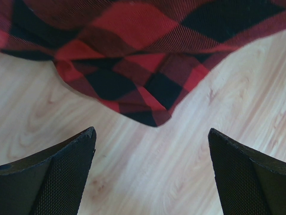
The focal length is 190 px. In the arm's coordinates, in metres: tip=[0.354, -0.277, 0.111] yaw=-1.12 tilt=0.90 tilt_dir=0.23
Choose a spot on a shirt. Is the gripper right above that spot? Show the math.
Shirt: pixel (138, 85)
Spot straight below the gripper: (130, 124)
Gap right in the picture: about 0.005 m
Gap up in the picture: about 0.047 m
Picture right, in the arm's axes = (cos(yaw), sin(yaw)) = (cos(-1.12), sin(-1.12)) = (0.436, -0.900)
Picture up, in the arm's axes = (-sin(yaw), cos(yaw)) = (0.900, 0.436)
Move = gap right * picture right + gap up * picture up = 0.005 * (0.436, -0.900) + 0.047 * (0.900, 0.436) = (0.044, 0.016) m
New position = tip + move = (0.354, -0.277) + (0.044, 0.016) = (0.398, -0.261) m
Distance to move = sqrt(0.044^2 + 0.016^2) = 0.047 m
Lined up (within 0.02 m)? 0.047 >= 0.02, so no
